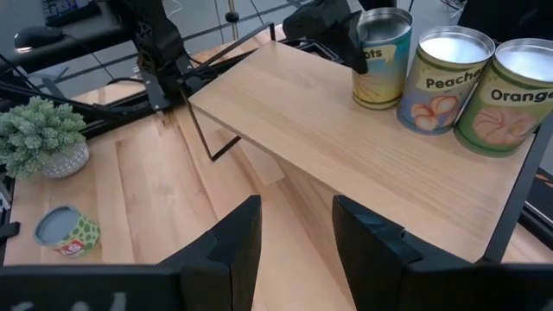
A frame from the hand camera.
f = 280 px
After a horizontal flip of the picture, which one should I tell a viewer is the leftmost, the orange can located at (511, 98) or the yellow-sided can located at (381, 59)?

The orange can

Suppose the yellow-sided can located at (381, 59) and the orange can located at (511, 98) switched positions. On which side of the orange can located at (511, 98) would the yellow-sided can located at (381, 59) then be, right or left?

Right

